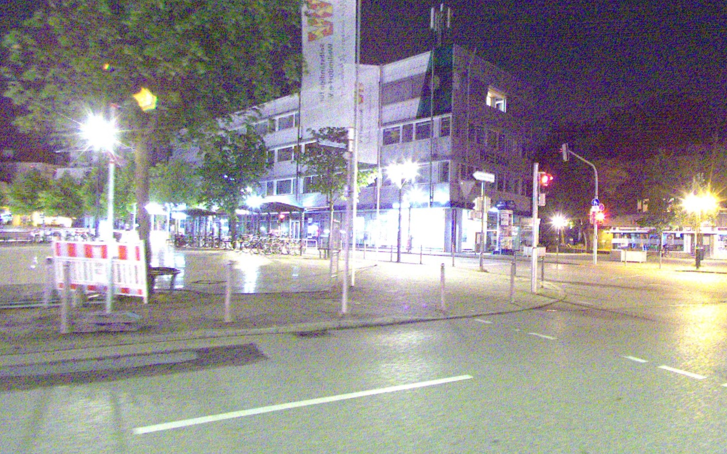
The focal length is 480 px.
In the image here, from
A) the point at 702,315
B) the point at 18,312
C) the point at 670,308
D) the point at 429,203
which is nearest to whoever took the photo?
the point at 18,312

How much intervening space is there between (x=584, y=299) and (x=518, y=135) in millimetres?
36902

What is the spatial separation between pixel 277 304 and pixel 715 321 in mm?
7906

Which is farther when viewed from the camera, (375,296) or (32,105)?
(375,296)

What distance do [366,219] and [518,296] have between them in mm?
36429

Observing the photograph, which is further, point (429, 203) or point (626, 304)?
point (429, 203)

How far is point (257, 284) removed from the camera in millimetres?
11625

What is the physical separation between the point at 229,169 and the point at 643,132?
188 feet

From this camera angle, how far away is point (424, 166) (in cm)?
4025

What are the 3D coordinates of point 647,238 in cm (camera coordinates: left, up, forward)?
(-3112, -118, 4987)

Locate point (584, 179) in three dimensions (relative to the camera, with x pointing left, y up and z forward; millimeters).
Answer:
(-21872, 4582, 45775)

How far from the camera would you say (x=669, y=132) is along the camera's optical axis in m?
60.6

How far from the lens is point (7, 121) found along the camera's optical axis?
840 cm

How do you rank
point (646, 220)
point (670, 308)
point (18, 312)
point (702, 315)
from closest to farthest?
point (18, 312) < point (702, 315) < point (670, 308) < point (646, 220)

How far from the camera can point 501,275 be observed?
16381mm

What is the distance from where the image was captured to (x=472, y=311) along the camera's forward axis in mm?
8939

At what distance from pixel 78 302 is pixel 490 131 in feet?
129

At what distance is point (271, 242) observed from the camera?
25.7 meters

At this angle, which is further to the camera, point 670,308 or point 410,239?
point 410,239

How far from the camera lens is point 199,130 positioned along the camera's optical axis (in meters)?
10.3

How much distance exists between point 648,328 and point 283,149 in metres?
52.0

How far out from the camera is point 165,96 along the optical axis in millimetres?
8778

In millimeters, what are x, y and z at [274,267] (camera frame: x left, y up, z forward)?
(3018, -1310, 16665)
